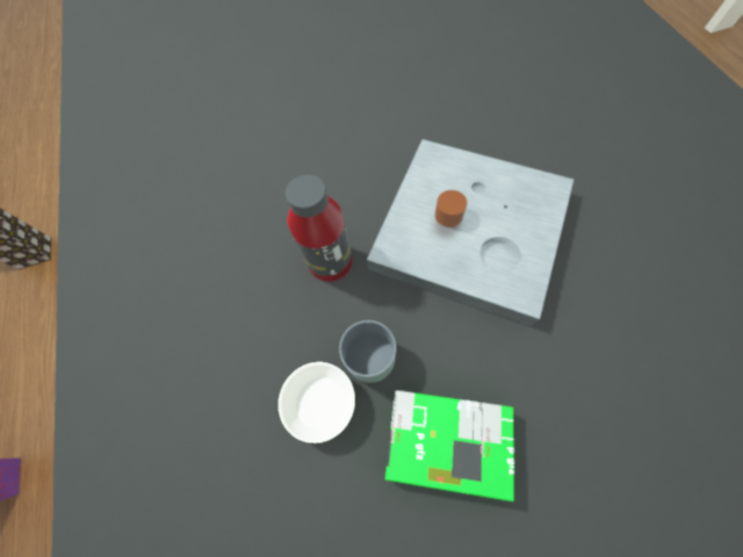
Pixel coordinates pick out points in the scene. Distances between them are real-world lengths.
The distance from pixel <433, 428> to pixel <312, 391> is 108 millimeters.
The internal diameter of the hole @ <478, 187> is 15 millimeters.
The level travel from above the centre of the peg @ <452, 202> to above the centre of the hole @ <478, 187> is 47 millimeters.
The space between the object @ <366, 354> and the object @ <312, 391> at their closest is 5 millimeters.
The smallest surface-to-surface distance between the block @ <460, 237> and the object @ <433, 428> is 80 millimeters.
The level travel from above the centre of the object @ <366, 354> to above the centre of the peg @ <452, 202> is 159 millimeters.
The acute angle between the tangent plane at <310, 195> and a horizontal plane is 0 degrees.
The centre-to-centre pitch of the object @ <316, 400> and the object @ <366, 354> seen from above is 59 millimeters.
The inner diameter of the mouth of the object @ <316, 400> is 60 millimeters.
